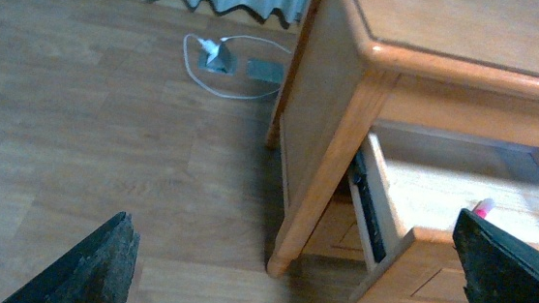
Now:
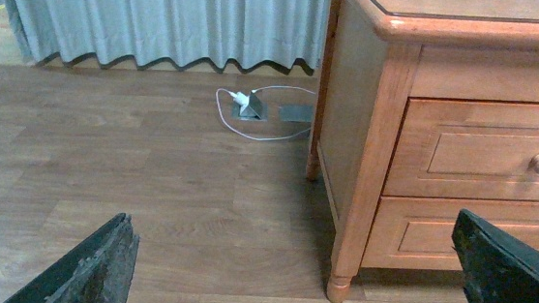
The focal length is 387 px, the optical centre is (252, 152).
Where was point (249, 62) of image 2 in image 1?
[224, 5]
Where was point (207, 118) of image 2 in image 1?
[172, 64]
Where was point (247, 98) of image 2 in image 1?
[216, 47]
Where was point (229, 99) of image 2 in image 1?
[198, 46]
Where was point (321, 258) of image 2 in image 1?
[267, 232]
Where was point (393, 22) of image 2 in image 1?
[375, 49]
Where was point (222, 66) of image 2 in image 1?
[194, 4]
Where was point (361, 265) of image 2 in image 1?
[302, 252]
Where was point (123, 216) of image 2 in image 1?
on the gripper
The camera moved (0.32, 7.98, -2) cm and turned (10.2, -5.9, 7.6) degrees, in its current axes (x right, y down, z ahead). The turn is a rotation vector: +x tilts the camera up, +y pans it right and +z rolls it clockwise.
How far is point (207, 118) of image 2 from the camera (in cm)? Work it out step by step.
In image 1: (172, 64)
Lens distortion: small
With the camera's turn undone = (172, 64) rotated by (-10.2, 5.9, -7.6) degrees = (208, 143)
Shift in y = 143 - 118 = 25 px
Pixels from centre = 143 - 152 = -9 px
Depth = (focal length * move down - pixels from centre * move ahead) / shift = (387 * 7.98 - (-9) * (-2)) / 25 = (3088.26 - 18) / 25 = 3070.26 / 25 = 122.8 cm
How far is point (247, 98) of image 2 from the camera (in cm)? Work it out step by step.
In image 1: (216, 47)
Lens distortion: small
With the camera's turn undone = (216, 47) rotated by (-10.2, 5.9, -7.6) degrees = (248, 121)
Shift in y = 121 - 98 = 23 px
Pixels from centre = 121 - 152 = -31 px
Depth = (focal length * move down - pixels from centre * move ahead) / shift = (387 * 7.98 - (-31) * (-2)) / 23 = (3088.26 - 62) / 23 = 3026.26 / 23 = 131.6 cm
